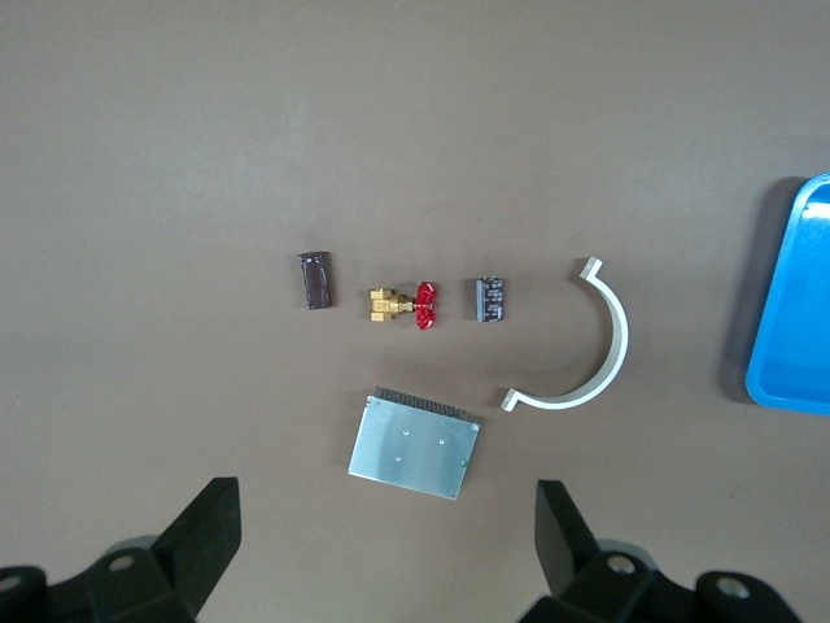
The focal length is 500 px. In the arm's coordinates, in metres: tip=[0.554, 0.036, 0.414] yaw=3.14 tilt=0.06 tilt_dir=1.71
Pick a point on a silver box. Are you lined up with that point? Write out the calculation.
Silver box: pixel (416, 441)
Where the gripper would land: (407, 316)
Gap right in the image ≈ 0.008 m
Gap up in the image ≈ -0.138 m
Image right, in the arm's axes = (cos(yaw), sin(yaw)) = (cos(3.14), sin(3.14)) = (-1.000, 0.002)
Image up, in the arm's axes = (-sin(yaw), cos(yaw)) = (-0.002, -1.000)
Move = gap right × image right + gap up × image up = 0.008 × (-1.000, 0.002) + (-0.138) × (-0.002, -1.000) = (-0.008, 0.138) m
Goal = tip + move = (0.554, 0.036) + (-0.008, 0.138) = (0.546, 0.174) m
Distance to move = √((-0.008)² + 0.138²) = 0.138 m
Lined up (within 0.02 m)? 0.138 ≥ 0.02, so no
